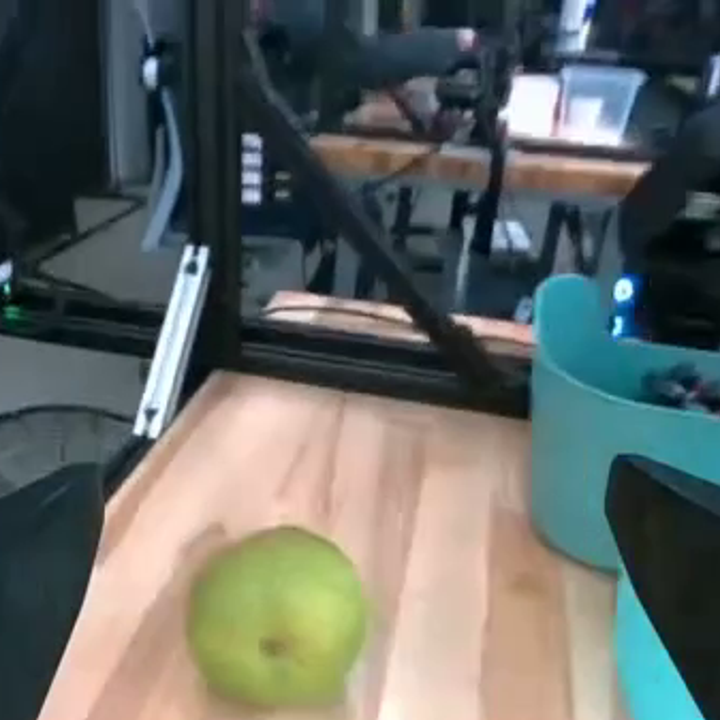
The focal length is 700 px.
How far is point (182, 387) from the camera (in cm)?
56.5
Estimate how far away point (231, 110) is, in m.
0.48
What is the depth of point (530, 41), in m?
1.56
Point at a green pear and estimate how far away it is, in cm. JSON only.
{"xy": [278, 612], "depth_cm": 28.6}
